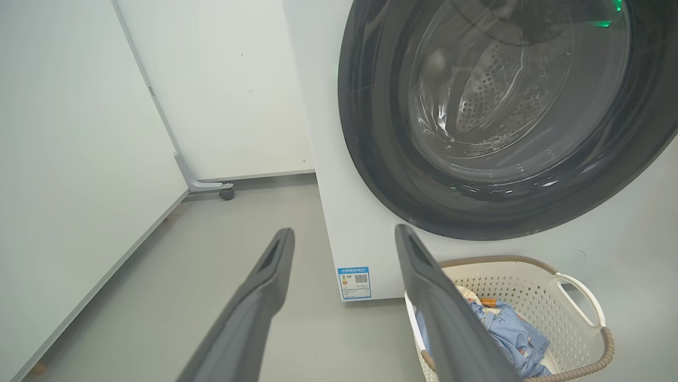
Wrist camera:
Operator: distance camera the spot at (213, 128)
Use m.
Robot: 1.015
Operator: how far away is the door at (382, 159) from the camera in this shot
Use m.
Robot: 0.398
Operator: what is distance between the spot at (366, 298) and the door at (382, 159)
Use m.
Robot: 0.355
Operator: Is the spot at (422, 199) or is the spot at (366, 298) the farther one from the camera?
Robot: spot at (366, 298)
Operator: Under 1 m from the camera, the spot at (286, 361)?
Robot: Yes.
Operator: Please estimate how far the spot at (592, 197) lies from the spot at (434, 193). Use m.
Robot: 0.248
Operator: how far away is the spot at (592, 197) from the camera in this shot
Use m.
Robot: 0.401
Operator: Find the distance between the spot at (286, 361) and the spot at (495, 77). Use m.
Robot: 0.650
